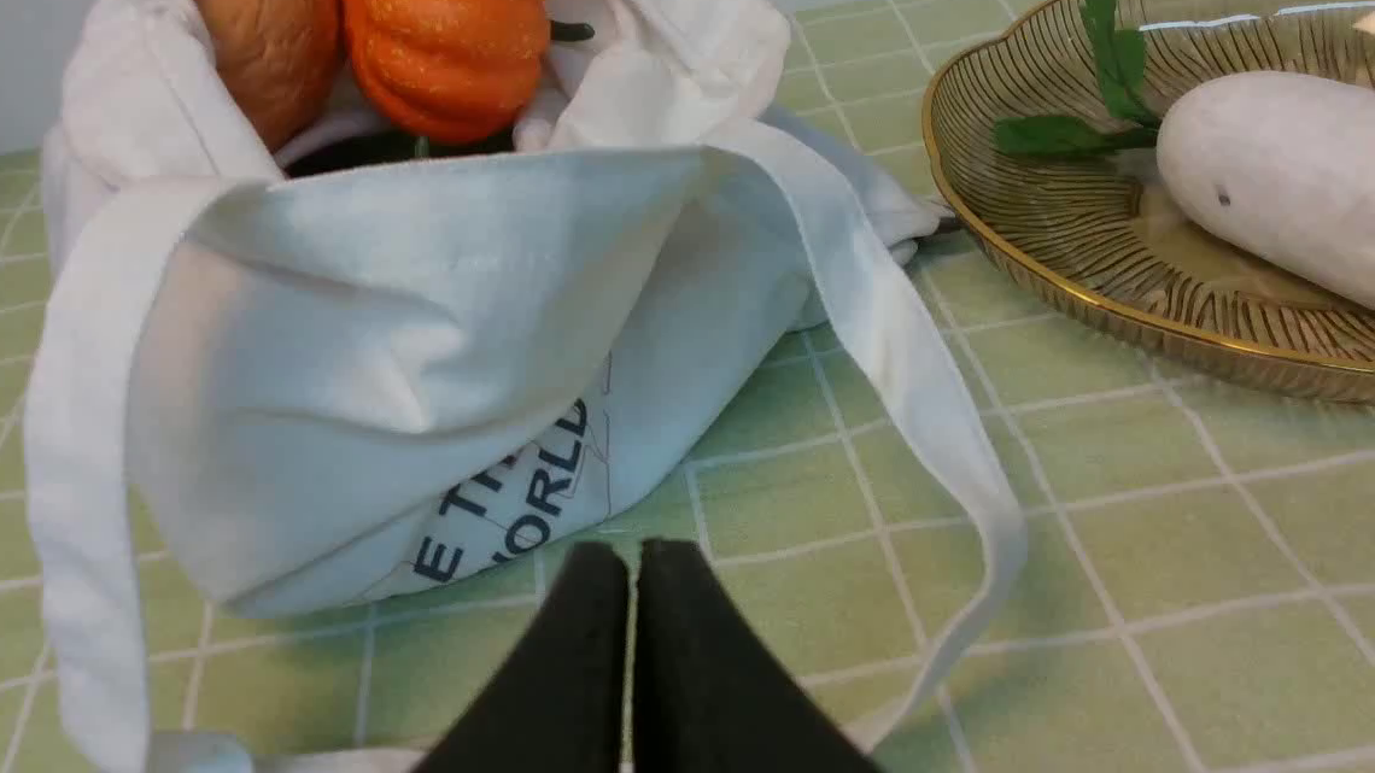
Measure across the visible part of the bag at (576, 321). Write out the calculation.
Physical size ≈ 18.4 cm
Opposite edges: (41, 344), (923, 307)
Size in pixels = √((923 − 41)² + (344 − 307)²) = 883 px
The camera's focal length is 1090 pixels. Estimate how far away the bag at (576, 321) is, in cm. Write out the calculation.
Depth = focal length × physical size ÷ size in pixels = 1090 × 18.4 ÷ 883 = 22.7 cm
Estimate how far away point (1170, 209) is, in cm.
37.7
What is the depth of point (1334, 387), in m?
0.280
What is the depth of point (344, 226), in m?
0.215
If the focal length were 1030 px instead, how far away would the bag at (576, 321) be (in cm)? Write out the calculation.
Depth = focal length × physical size ÷ size in pixels = 1030 × 18.4 ÷ 883 = 21.5 cm
